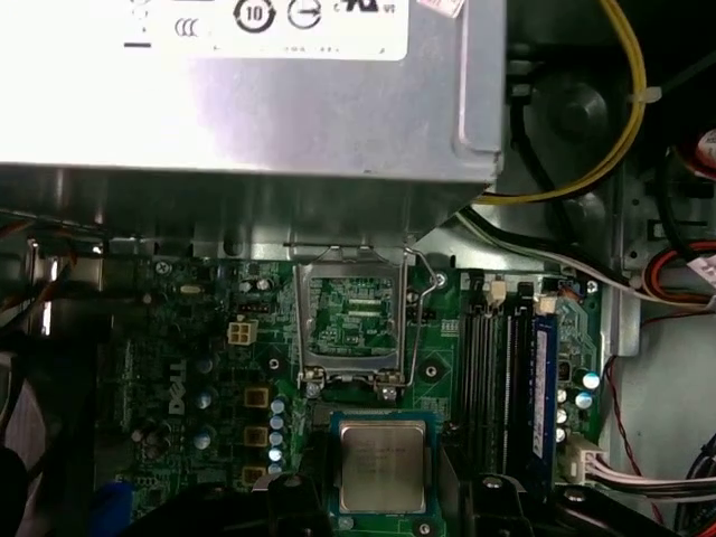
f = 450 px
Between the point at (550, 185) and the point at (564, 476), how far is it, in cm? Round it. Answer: About 14 cm apart.
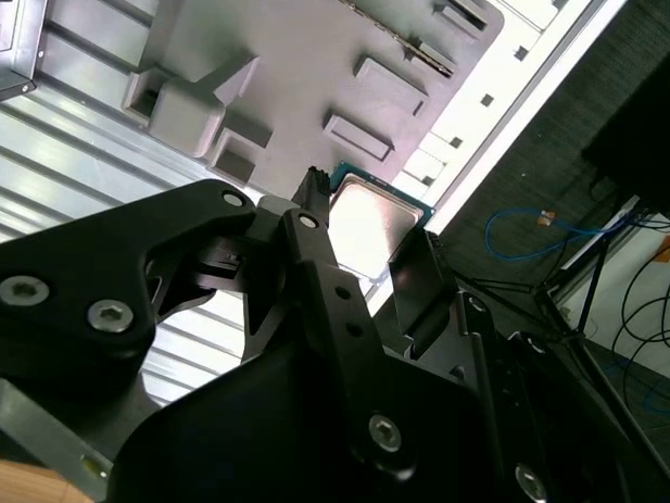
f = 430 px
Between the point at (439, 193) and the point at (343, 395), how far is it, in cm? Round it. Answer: About 34 cm apart.
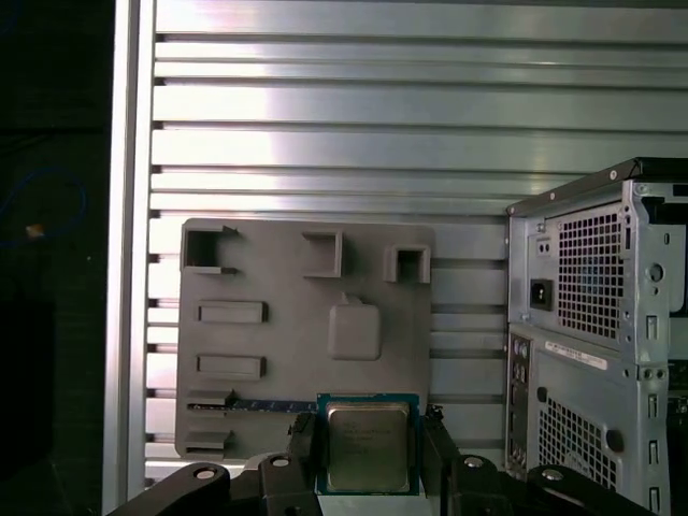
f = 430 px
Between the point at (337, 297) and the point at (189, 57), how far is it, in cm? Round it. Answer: About 25 cm apart.
